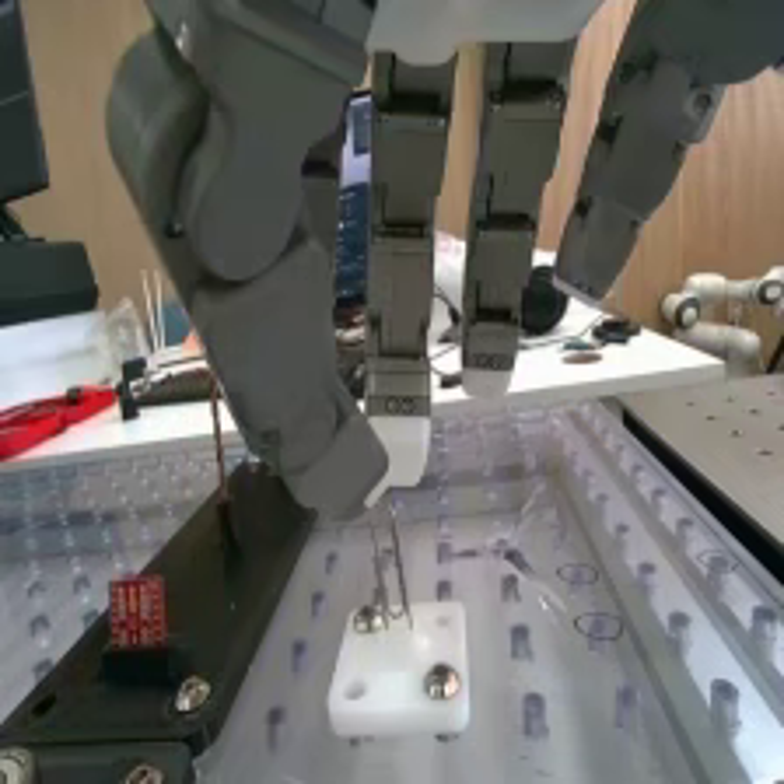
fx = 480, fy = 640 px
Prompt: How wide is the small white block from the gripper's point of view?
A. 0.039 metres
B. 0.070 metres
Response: A

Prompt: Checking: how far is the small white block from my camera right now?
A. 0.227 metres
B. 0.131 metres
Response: B

